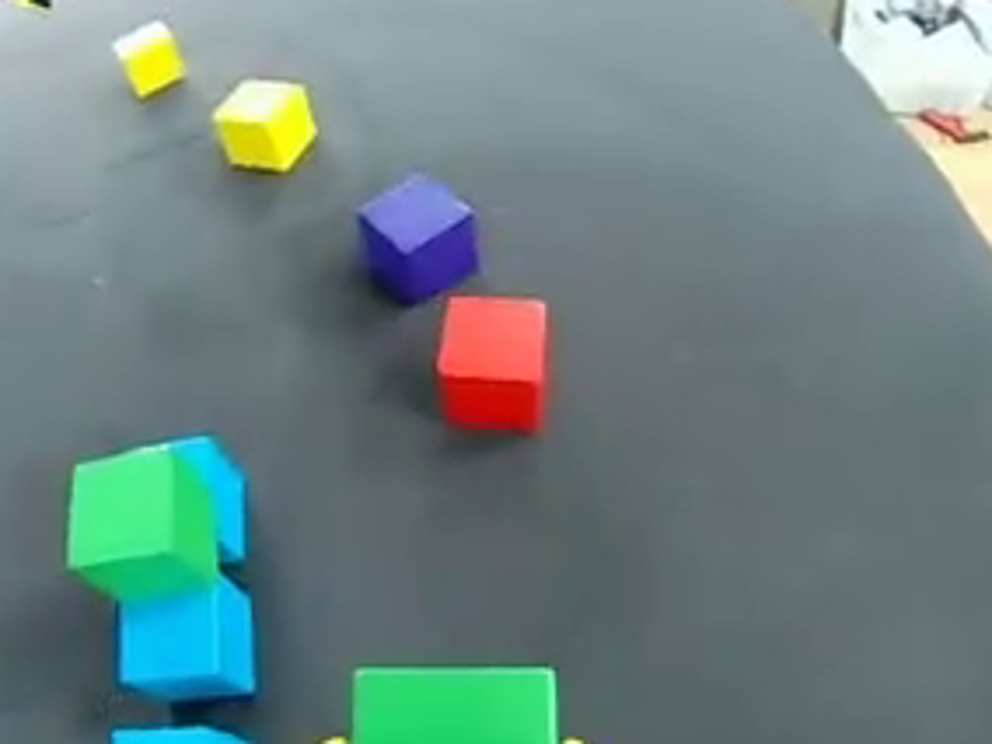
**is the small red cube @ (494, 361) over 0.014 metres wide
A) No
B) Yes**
B

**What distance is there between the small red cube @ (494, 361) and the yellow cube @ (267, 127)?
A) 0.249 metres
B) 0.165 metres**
B

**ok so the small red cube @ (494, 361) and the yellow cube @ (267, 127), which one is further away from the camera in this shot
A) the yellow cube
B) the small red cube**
A

